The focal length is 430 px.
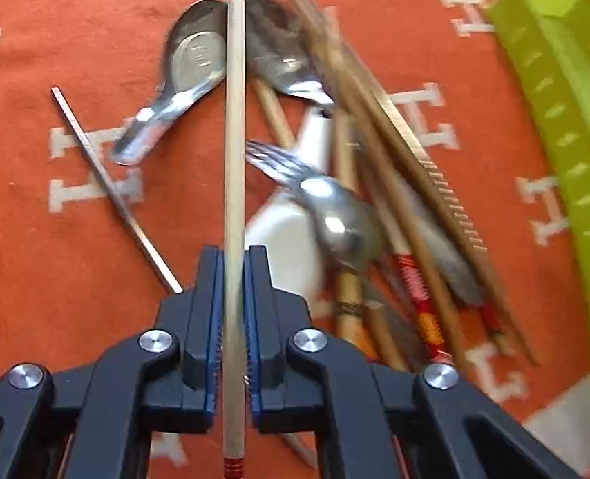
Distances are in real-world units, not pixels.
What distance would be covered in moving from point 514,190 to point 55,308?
0.25 metres

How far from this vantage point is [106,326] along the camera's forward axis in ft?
0.56

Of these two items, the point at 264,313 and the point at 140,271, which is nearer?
the point at 264,313

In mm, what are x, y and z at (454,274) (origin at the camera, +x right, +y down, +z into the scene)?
(79, 20, 202)

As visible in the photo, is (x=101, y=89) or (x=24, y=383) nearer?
(x=24, y=383)

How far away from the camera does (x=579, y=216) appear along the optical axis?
22.2 cm

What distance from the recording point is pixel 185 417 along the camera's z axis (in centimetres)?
7.5

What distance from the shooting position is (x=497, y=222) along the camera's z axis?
225 mm

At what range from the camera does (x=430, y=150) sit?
0.23 meters

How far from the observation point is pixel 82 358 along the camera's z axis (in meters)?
0.17

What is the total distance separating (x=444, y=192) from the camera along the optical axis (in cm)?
21.0

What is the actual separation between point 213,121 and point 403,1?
16.0 centimetres

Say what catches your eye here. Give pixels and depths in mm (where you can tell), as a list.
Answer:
- thin metal chopstick [112,192]: 181 mm
- white ceramic spoon [287,226]: 178 mm
- fork [279,166]: 189 mm
- pale wooden chopstick [235,123]

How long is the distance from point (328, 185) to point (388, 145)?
0.157ft

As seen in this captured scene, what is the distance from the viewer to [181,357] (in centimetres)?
8.4

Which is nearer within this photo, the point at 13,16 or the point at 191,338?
the point at 191,338

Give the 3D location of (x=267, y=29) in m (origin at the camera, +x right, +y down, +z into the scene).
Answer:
(-0.013, -0.108, 0.200)

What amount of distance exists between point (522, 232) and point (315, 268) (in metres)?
0.13
